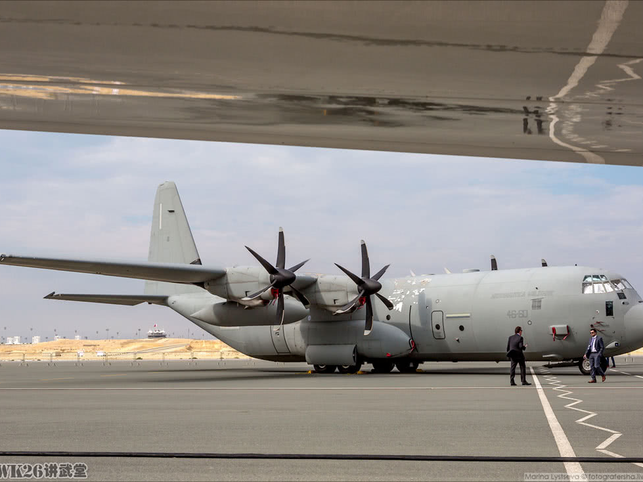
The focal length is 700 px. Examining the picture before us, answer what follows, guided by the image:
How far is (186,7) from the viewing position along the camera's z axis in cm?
212

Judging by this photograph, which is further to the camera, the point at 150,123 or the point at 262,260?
the point at 262,260

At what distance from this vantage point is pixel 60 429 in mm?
9820

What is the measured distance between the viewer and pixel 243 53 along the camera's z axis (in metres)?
2.49

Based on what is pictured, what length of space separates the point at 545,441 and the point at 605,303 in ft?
47.7

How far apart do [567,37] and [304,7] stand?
88cm

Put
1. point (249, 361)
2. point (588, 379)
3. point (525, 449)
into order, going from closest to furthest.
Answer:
1. point (525, 449)
2. point (588, 379)
3. point (249, 361)

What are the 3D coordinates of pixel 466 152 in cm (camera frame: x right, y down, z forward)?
(85, -52, 411)

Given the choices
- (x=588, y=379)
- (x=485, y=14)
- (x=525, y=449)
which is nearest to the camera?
(x=485, y=14)

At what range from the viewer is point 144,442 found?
8.49 meters

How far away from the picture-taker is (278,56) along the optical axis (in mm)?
2514

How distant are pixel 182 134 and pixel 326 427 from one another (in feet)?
22.8

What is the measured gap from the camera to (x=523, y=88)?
2880 millimetres

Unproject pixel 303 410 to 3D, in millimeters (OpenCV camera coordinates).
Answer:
(-306, 2934, 12145)

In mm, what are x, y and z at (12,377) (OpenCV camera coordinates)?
(-12525, 5531, 28677)

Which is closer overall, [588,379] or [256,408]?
[256,408]

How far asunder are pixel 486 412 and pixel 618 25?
10.2 meters

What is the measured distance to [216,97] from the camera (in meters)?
3.01

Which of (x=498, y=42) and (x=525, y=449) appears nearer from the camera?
(x=498, y=42)

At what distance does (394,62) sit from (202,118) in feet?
3.71

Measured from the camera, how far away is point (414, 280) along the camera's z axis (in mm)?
26395

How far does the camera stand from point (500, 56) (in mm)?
2510

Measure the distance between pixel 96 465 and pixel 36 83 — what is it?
16.9ft
